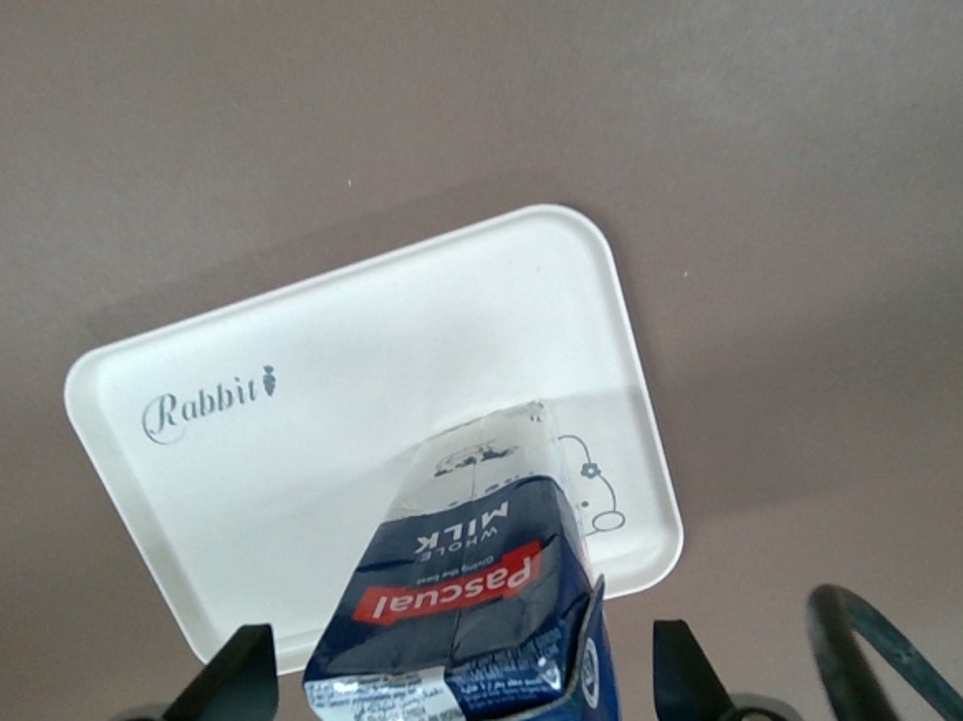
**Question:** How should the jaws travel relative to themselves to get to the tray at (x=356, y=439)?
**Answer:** 6.9cm to the left / 1.7cm up / 18.8cm forward

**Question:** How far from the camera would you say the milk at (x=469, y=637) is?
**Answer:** 16.0cm

